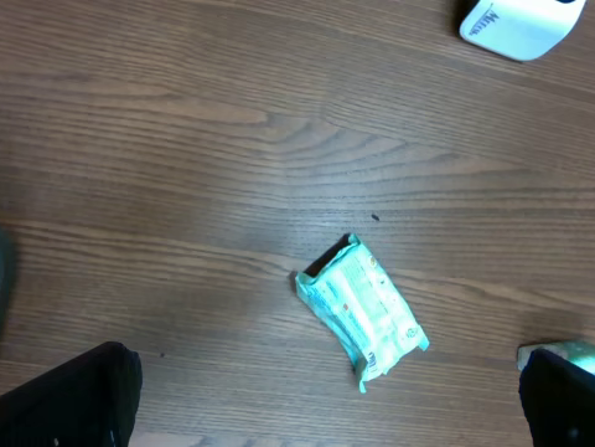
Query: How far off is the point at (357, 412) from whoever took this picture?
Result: About 0.364 m.
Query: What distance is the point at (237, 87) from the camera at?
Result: About 0.356 m.
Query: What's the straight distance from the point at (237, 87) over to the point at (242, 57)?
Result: About 0.027 m.
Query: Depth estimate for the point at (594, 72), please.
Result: About 0.400 m.
